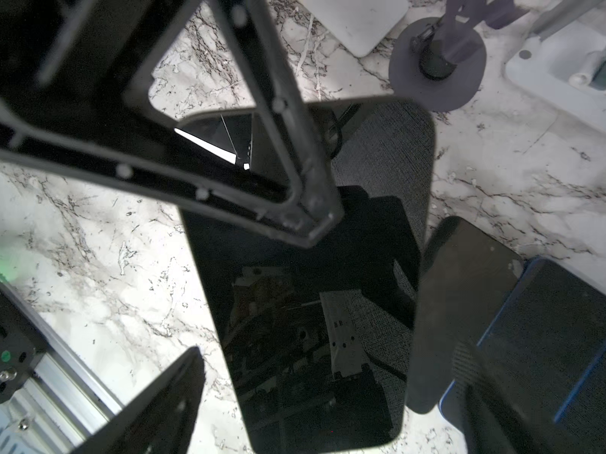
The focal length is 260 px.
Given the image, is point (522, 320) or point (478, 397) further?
point (522, 320)

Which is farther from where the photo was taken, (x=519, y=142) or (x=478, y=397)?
(x=519, y=142)

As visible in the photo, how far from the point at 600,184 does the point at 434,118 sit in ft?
0.463

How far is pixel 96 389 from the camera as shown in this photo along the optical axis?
10.43 inches

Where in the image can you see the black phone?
(306, 283)

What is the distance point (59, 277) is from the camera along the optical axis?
278 mm

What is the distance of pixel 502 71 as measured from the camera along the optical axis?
21.2 cm

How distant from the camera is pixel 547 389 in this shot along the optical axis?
0.191 m

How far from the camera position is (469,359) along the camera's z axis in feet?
0.273

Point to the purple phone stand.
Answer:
(437, 62)

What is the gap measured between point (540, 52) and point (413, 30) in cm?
10.6

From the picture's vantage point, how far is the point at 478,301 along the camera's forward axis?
20.1cm

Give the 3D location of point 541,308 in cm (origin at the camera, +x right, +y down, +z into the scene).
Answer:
(18.8, 6.0, 19.3)

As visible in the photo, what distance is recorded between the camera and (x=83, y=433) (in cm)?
26.5

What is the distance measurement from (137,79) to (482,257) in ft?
0.786

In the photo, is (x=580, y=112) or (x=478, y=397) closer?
(x=478, y=397)

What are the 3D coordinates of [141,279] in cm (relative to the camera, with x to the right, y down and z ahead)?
(-15.9, 4.8, 26.2)

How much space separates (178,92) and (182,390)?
0.881ft

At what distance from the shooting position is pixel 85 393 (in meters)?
0.268
